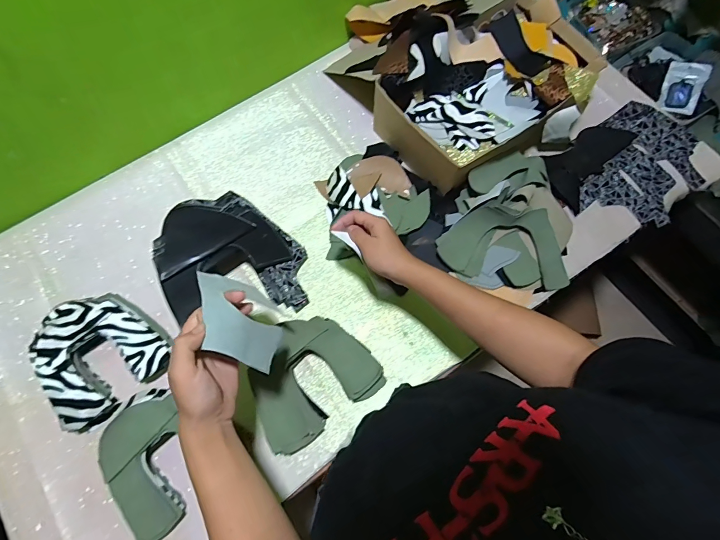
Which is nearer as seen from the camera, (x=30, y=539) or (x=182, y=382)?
(x=182, y=382)

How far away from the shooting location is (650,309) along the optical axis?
1.260 m

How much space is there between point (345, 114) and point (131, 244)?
43.4 cm

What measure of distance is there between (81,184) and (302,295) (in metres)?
0.451

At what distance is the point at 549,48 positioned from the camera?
0.604 m

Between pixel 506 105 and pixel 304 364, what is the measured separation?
1.704 ft

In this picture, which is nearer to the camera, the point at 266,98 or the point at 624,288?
the point at 266,98

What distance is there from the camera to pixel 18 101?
50.0 cm

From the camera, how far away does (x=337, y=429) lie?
0.533 meters

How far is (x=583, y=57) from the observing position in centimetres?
59.9

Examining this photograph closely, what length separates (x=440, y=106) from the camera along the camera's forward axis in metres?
0.618

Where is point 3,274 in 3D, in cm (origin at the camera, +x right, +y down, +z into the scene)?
(-56.0, 0.6, 59.5)

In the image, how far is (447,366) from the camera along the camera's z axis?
0.556 m

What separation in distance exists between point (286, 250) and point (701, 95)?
2.840 ft

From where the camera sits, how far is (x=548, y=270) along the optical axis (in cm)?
58.1

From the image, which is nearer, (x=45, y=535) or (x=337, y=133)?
(x=45, y=535)

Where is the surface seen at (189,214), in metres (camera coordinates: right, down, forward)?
(-0.233, -0.076, 0.518)

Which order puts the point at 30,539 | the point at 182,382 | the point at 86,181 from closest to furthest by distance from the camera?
1. the point at 182,382
2. the point at 30,539
3. the point at 86,181

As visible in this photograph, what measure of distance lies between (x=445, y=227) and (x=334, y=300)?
0.213 metres

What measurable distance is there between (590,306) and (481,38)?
98.1 centimetres

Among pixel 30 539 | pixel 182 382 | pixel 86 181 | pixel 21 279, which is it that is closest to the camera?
pixel 182 382

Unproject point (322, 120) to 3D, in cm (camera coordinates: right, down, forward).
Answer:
(-6.9, -27.8, 69.4)

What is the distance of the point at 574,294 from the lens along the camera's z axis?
1251mm
